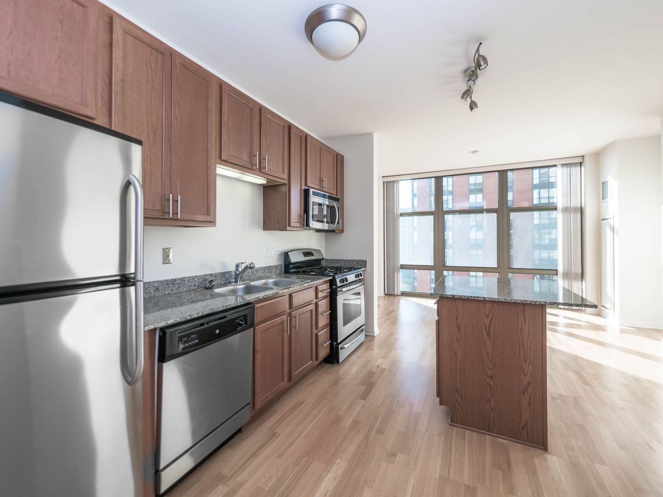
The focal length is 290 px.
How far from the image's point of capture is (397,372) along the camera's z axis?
9.24 ft

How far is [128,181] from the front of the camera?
117 cm

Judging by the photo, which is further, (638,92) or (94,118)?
(638,92)

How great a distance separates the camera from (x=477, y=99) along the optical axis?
288 centimetres

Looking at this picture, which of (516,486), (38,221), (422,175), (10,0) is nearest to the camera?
(38,221)

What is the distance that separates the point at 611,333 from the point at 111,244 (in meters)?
5.40

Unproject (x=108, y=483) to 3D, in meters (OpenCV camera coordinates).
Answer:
(-0.88, 0.93, 1.15)

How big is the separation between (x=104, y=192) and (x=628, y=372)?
14.1 ft

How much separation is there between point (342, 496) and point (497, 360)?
4.02 ft

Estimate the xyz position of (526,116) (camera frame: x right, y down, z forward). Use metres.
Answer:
(2.18, -1.48, 3.26)

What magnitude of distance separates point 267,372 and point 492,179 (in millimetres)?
5491

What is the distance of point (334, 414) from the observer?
2.16 metres

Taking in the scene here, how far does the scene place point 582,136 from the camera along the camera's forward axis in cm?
399

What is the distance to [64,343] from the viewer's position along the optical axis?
101 centimetres

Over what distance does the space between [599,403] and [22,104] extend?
3729 millimetres

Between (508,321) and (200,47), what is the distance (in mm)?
2804

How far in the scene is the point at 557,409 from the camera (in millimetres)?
2219

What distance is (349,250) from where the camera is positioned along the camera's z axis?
4.00 m

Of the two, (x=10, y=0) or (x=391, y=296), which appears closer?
(x=10, y=0)

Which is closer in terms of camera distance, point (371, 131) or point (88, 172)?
point (88, 172)

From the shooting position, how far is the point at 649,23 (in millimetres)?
1862

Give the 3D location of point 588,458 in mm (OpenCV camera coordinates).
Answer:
(1502, 1229, 1708)

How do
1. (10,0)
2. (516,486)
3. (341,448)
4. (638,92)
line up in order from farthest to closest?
(638,92), (341,448), (516,486), (10,0)
